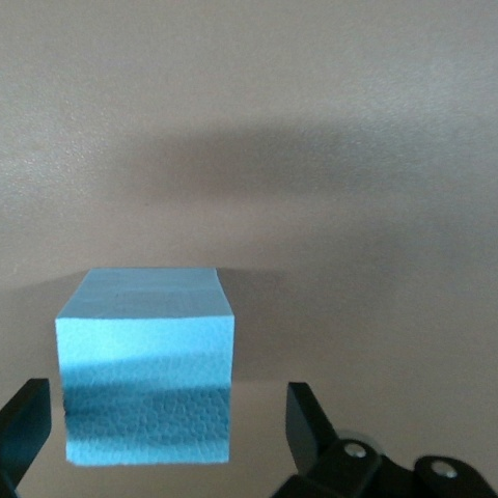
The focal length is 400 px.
Horizontal and vertical move so the jaws point at the blue block? Use cm.
Answer:
0.6 centimeters to the left / 2.8 centimeters up.
